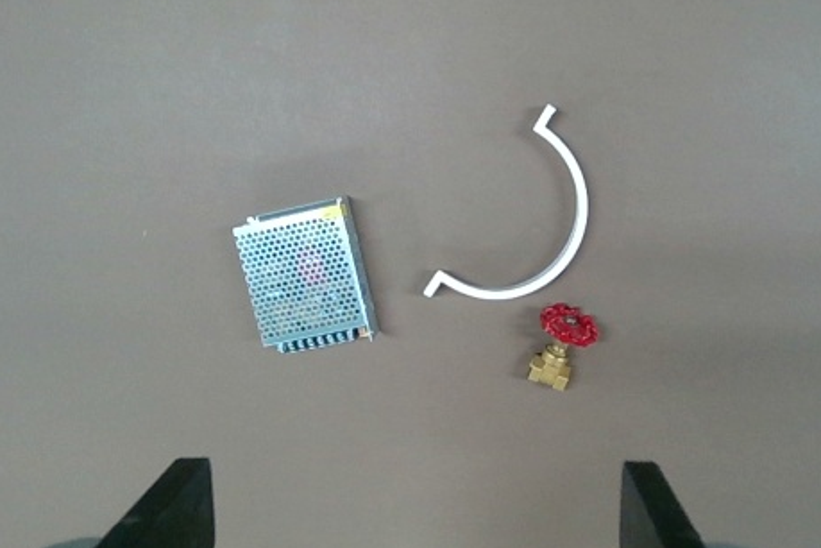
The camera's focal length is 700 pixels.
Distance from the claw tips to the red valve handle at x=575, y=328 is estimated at 17.6 inches.
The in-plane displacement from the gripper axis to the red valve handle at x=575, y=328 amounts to 4.3 inches right and 2.1 inches down.
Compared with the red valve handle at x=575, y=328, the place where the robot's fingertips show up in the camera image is lower.
